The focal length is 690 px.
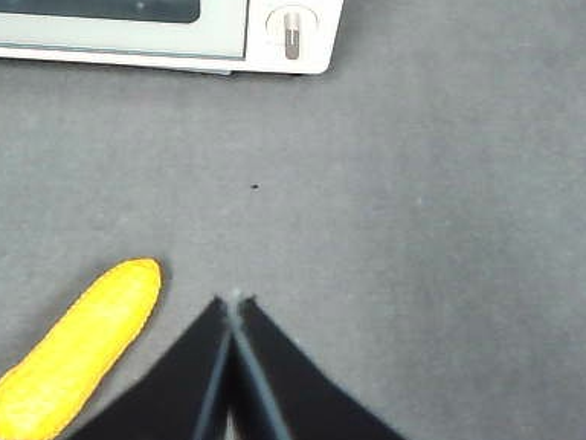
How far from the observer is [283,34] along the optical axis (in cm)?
48.9

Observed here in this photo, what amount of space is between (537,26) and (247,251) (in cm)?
34.6

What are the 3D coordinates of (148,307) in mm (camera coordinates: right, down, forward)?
(-88, 54, 420)

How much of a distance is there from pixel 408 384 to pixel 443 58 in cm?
28.5

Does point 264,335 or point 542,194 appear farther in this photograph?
point 542,194

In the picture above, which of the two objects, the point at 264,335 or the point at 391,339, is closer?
the point at 264,335

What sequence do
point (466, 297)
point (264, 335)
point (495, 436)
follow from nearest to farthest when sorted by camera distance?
1. point (264, 335)
2. point (495, 436)
3. point (466, 297)

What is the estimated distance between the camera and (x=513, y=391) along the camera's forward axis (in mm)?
455

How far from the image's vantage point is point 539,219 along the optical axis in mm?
522

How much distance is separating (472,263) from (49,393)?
293 mm

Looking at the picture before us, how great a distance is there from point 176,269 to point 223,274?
0.032m

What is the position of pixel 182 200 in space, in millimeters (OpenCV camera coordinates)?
(-80, -14, 492)

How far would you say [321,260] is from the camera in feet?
1.587

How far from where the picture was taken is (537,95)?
22.91 inches

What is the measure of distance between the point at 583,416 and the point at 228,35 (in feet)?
1.129

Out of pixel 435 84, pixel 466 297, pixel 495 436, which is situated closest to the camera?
pixel 495 436

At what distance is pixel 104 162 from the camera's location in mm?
499

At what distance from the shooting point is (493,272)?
1.625ft

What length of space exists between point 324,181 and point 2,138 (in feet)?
0.799

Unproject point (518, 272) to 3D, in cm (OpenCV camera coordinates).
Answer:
(15.6, 3.6, 49.7)

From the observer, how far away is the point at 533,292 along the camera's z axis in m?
0.491

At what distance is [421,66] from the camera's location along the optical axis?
585 millimetres
